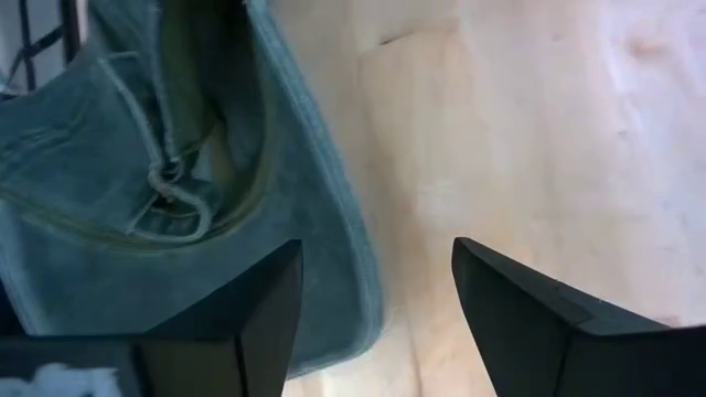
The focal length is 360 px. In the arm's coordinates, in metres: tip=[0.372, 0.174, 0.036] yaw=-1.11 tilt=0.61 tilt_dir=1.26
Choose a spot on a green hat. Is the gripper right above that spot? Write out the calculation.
Green hat: pixel (167, 165)
Where the gripper would land: (424, 249)
Gap right in the picture: about -0.122 m
Gap up in the picture: about 0.038 m
Picture right, in the arm's axes = (cos(yaw), sin(yaw)) = (cos(-1.11), sin(-1.11)) = (0.445, -0.896)
Picture up, in the arm's axes = (-sin(yaw), cos(yaw)) = (0.896, 0.445)
Move = gap right * picture right + gap up * picture up = -0.122 * (0.445, -0.896) + 0.038 * (0.896, 0.445) = (-0.020, 0.126) m
New position = tip + move = (0.372, 0.174) + (-0.020, 0.126) = (0.352, 0.300) m
Distance to move = sqrt((-0.020)^2 + 0.126^2) = 0.128 m
Lined up (within 0.02 m)? 0.128 >= 0.02, so no
